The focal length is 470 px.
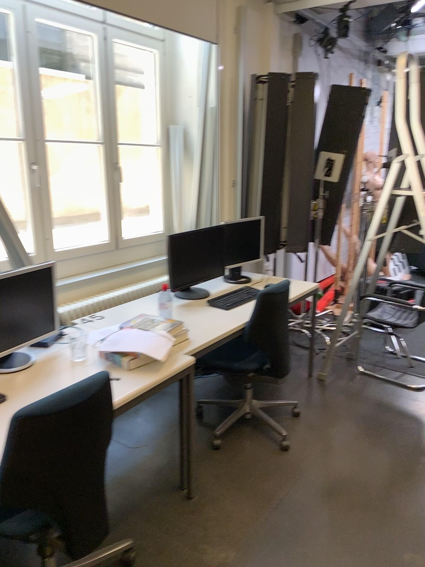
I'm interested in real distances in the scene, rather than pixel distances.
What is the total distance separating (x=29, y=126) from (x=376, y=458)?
2779 mm

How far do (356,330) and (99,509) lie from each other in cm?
272

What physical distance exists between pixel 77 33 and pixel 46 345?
208 centimetres

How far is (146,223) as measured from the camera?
4.03m

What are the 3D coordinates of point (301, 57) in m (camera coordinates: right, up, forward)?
(0.83, 2.03, 4.34)

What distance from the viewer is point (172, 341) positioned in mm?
2279

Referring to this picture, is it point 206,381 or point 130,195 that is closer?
point 206,381

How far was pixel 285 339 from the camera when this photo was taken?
9.04 feet

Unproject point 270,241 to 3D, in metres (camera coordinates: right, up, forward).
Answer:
(0.46, 0.28, 3.71)

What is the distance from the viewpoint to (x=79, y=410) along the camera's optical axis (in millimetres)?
1414

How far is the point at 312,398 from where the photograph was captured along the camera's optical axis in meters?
3.26

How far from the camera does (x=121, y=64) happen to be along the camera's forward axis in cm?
386

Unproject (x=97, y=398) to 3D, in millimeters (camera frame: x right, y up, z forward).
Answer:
(-362, -384, 1489)

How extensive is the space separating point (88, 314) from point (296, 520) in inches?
66.1

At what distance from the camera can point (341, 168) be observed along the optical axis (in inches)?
158

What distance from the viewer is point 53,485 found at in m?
1.39

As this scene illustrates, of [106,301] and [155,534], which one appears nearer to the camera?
[155,534]

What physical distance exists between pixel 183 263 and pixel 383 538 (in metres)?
1.80

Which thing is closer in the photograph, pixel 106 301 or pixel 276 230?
pixel 106 301

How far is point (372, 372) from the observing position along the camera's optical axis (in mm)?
3670

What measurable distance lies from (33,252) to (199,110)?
1.68 meters

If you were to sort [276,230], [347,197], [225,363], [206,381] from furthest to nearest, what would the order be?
[347,197] > [276,230] > [206,381] > [225,363]

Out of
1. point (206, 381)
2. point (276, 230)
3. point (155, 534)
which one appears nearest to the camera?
point (155, 534)
